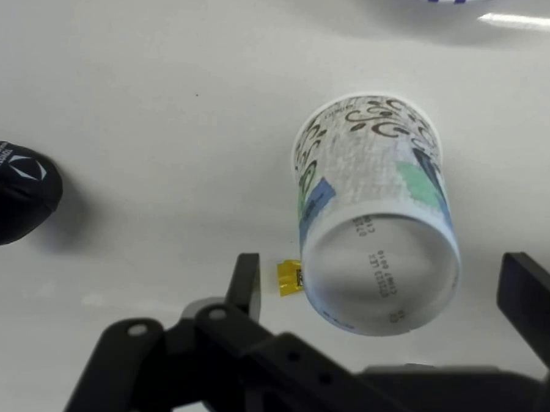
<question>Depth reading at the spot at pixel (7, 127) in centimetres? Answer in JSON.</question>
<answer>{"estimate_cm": 28.2}</answer>
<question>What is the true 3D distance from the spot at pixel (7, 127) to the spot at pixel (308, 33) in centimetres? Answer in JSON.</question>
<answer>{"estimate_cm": 19.1}</answer>
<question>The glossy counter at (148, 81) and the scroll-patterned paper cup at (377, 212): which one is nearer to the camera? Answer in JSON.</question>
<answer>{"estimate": "scroll-patterned paper cup"}</answer>
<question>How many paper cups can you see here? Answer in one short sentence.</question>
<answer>There is one paper cup.</answer>
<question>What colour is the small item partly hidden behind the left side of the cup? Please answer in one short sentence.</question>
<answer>The small item is yellow.</answer>
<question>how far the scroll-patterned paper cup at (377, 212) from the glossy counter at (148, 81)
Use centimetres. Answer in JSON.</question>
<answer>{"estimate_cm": 16.4}</answer>
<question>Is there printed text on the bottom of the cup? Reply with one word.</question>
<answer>Yes</answer>
